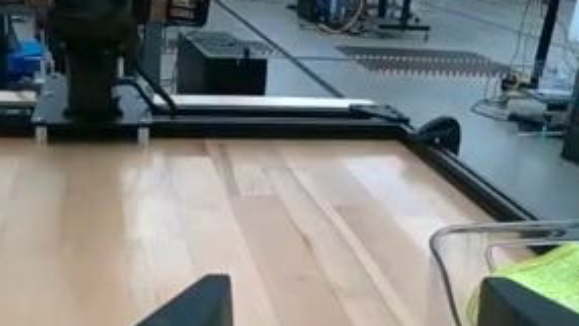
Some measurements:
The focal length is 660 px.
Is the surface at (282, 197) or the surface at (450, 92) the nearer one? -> The surface at (282, 197).
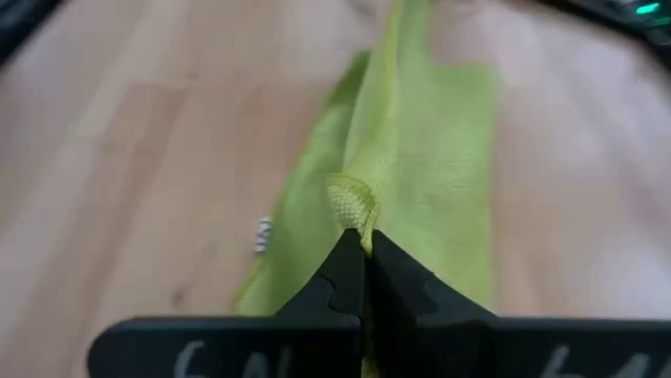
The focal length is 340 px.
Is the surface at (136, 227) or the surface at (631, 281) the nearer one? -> The surface at (136, 227).
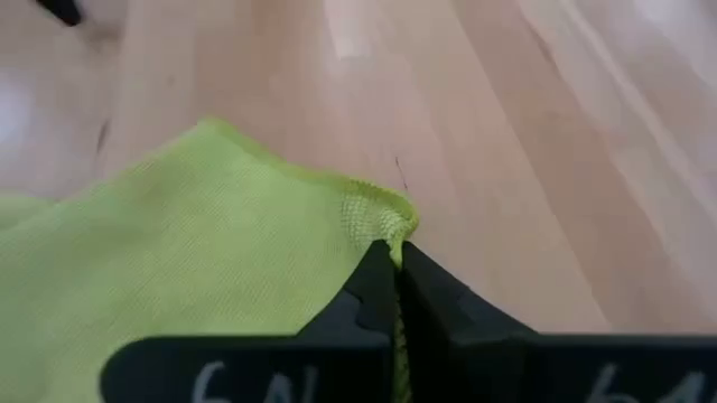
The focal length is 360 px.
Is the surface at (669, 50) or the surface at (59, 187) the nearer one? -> The surface at (59, 187).
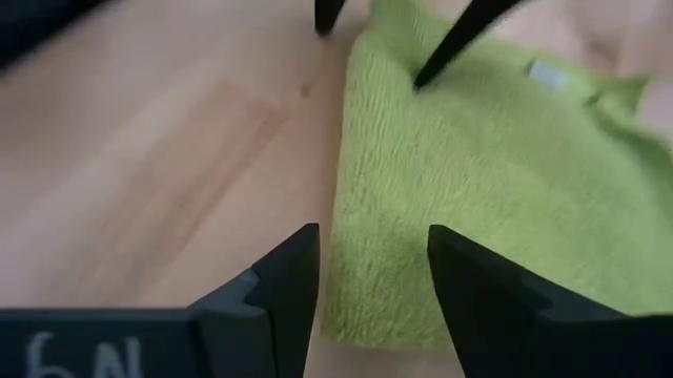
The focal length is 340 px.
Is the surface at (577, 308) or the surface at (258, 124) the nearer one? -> The surface at (577, 308).
